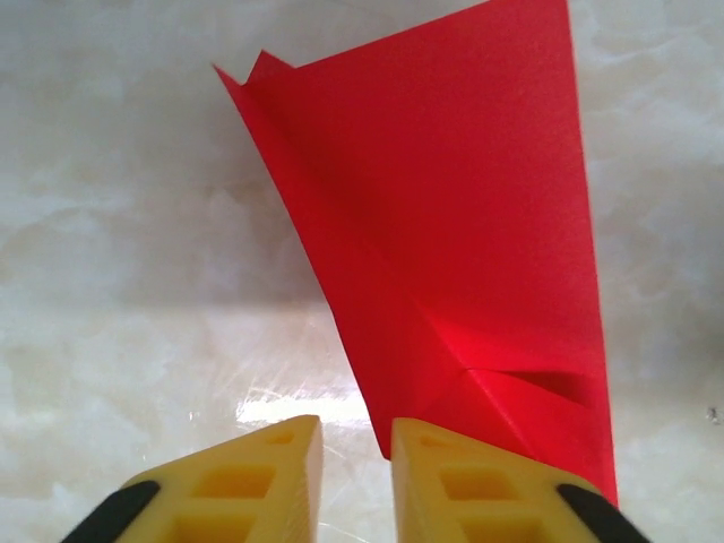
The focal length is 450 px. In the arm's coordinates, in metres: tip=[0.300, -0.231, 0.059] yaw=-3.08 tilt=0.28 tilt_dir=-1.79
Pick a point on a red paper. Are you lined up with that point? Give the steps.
Red paper: at (421, 149)
Going straight down, the gripper lands at: (346, 360)
Gap right in the image: about 0.020 m
Gap up in the image: about 0.062 m
Image right, in the arm's axes = (cos(yaw), sin(yaw)) = (cos(-3.08), sin(-3.08)) = (-0.998, -0.062)
Image up, in the arm's axes = (-sin(yaw), cos(yaw)) = (0.062, -0.998)
Move = gap right * image right + gap up * image up = 0.020 * (-0.998, -0.062) + 0.062 * (0.062, -0.998) = (-0.016, -0.063) m
Target = tip + move = (0.300, -0.231) + (-0.016, -0.063) = (0.284, -0.294) m
Length of the move = sqrt((-0.016)^2 + (-0.063)^2) = 0.065 m
Lined up (within 0.02 m)? 0.065 >= 0.02, so no
